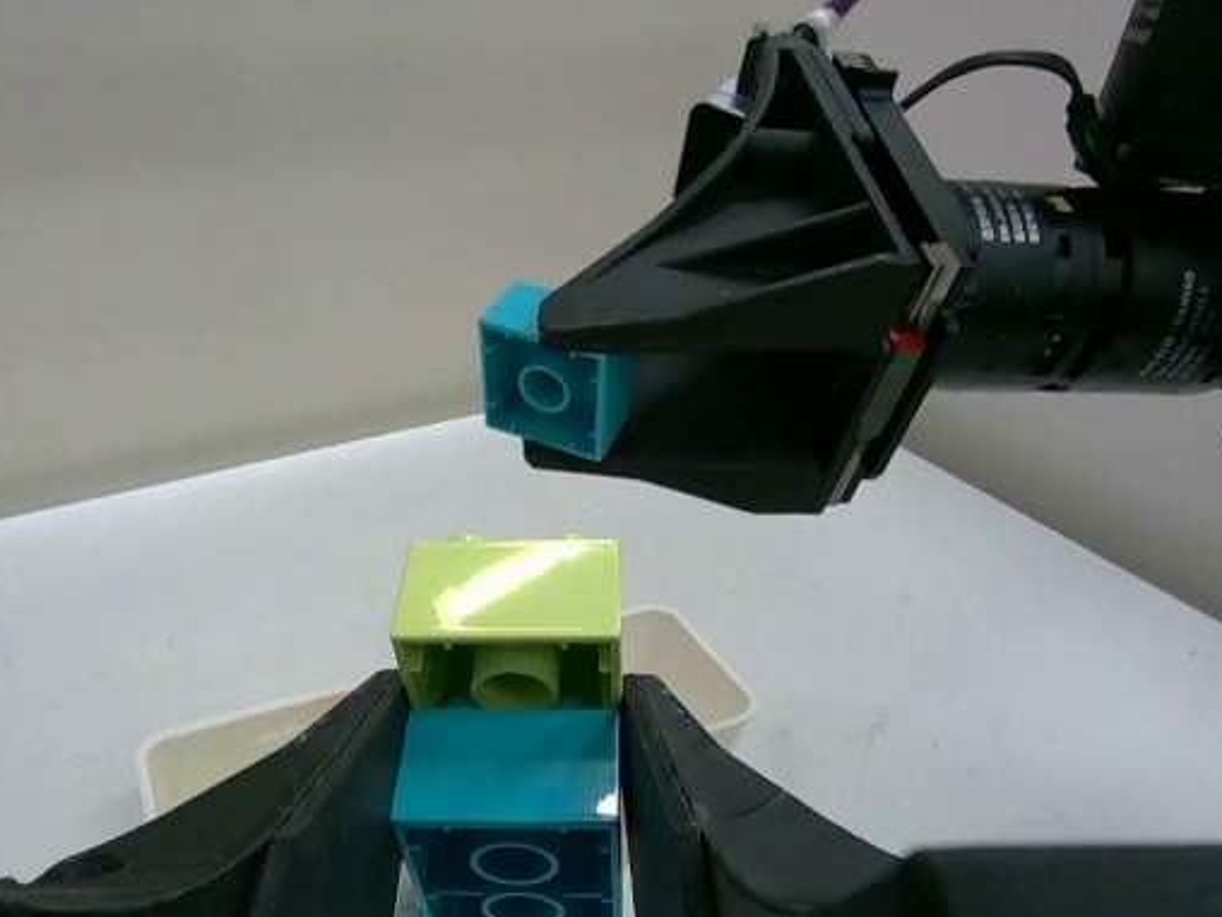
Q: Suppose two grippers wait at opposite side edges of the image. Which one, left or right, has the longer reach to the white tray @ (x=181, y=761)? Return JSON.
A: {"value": "right"}
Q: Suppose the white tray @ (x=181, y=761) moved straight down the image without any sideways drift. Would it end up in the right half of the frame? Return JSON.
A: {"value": "no"}
